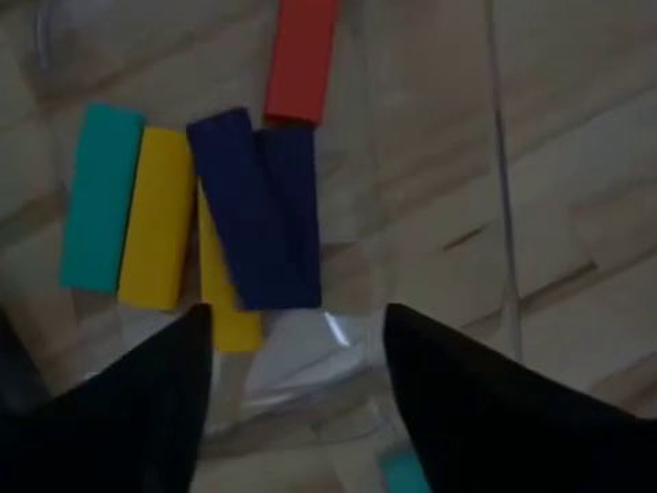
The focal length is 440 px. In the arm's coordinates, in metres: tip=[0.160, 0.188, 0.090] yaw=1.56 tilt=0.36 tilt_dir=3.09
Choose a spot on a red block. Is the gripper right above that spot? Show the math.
Red block: at (307, 21)
Going straight down, the gripper lands at: (287, 297)
Offset right in the image ≈ 0.008 m
Offset up in the image ≈ 0.113 m
Image right, in the arm's axes = (cos(yaw), sin(yaw)) = (cos(1.56), sin(1.56)) = (0.011, 1.000)
Image up, in the arm's axes = (-sin(yaw), cos(yaw)) = (-1.000, 0.011)
Move = offset right × image right + offset up × image up = 0.008 × (0.011, 1.000) + 0.113 × (-1.000, 0.011) = (-0.113, 0.009) m
New position = tip + move = (0.160, 0.188) + (-0.113, 0.009) = (0.047, 0.197) m
Distance to move = √((-0.113)² + 0.009²) = 0.113 m
Lined up (within 0.02 m)? 0.113 ≥ 0.02, so no
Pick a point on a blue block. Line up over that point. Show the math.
Blue block: at (108, 141)
Going straight down, the gripper lands at: (287, 297)
Offset right in the image ≈ -0.074 m
Offset up in the image ≈ 0.064 m
Image right, in the arm's axes = (cos(yaw), sin(yaw)) = (cos(1.56), sin(1.56)) = (0.011, 1.000)
Image up, in the arm's axes = (-sin(yaw), cos(yaw)) = (-1.000, 0.011)
Move = offset right × image right + offset up × image up = -0.074 × (0.011, 1.000) + 0.064 × (-1.000, 0.011) = (-0.065, -0.073) m
New position = tip + move = (0.160, 0.188) + (-0.065, -0.073) = (0.095, 0.115) m
Distance to move = √((-0.065)² + (-0.073)²) = 0.098 m
Already lined up (within 0.02 m)? 0.098 ≥ 0.02, so no
